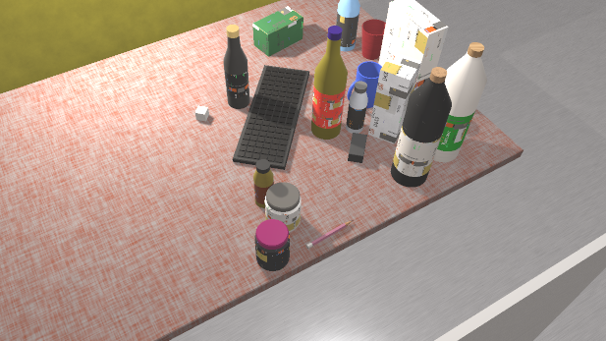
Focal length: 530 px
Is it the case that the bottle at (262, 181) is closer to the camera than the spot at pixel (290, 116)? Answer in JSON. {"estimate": true}
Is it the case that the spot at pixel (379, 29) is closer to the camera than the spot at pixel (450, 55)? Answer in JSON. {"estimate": true}
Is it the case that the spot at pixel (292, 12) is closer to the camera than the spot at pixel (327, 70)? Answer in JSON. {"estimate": false}
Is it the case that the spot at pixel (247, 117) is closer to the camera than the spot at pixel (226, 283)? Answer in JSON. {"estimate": false}
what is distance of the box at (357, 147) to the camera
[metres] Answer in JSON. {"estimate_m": 1.30}
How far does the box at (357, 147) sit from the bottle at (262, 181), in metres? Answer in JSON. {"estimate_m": 0.28}
